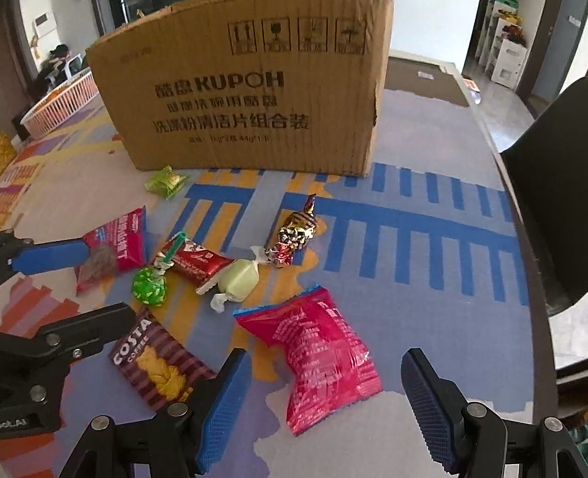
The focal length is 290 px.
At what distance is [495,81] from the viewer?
7.578ft

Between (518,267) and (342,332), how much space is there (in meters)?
0.151

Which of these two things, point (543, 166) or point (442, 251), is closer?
point (442, 251)

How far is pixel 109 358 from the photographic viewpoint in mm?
153

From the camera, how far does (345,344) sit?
126 millimetres

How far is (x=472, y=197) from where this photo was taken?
0.210 meters

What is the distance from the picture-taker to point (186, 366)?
0.457 ft

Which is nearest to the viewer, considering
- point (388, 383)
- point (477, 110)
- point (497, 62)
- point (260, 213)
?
point (388, 383)

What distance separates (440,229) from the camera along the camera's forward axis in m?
0.192

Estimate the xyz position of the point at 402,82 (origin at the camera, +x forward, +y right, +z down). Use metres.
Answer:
(0.363, 0.152, -0.241)

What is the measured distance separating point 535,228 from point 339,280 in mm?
570

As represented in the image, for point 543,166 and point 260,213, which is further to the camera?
point 543,166

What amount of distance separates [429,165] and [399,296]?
140 millimetres

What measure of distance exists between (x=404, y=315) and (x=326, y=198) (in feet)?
0.346

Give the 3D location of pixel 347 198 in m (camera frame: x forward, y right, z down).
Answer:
(0.215, 0.041, -0.031)

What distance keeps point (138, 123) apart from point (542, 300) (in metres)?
0.354

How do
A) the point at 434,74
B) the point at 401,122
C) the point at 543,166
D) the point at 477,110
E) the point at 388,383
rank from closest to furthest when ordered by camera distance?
the point at 388,383 < the point at 401,122 < the point at 477,110 < the point at 434,74 < the point at 543,166

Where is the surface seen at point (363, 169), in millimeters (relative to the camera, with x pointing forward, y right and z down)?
(217, 53, -56)

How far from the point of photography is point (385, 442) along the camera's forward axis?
114 millimetres

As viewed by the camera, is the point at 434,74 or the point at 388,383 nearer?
the point at 388,383

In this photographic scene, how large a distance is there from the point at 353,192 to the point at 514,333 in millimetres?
158

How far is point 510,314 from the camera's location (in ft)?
0.478

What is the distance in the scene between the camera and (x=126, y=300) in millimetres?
179
